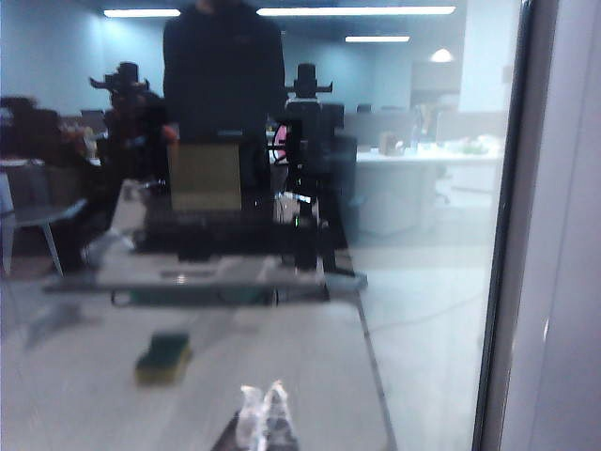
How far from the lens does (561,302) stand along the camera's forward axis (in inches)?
18.11

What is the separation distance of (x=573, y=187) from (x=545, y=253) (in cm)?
7.2

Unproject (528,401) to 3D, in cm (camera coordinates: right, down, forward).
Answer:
(25.7, 20.5, 49.5)

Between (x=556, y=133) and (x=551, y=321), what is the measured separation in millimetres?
202

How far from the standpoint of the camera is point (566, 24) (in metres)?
0.38

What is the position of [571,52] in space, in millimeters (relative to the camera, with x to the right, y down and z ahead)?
(241, -156, 388)

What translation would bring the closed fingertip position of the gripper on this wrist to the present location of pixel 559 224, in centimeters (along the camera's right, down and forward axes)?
(26.6, -3.7, 34.1)

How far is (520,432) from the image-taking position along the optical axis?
506 millimetres

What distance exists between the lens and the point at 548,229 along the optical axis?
439mm

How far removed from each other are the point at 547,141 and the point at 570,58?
0.07m

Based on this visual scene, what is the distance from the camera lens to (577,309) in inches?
18.19

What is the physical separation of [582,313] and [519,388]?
112 mm

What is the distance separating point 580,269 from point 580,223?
0.05 meters

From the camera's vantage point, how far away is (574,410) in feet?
1.63

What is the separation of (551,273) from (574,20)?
0.807 feet

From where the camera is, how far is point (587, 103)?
400mm

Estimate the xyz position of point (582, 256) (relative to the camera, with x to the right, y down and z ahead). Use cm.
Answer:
(28.8, 3.3, 44.6)

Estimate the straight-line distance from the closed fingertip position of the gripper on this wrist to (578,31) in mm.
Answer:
436

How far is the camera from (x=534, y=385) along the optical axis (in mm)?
489

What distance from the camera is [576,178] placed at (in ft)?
1.38
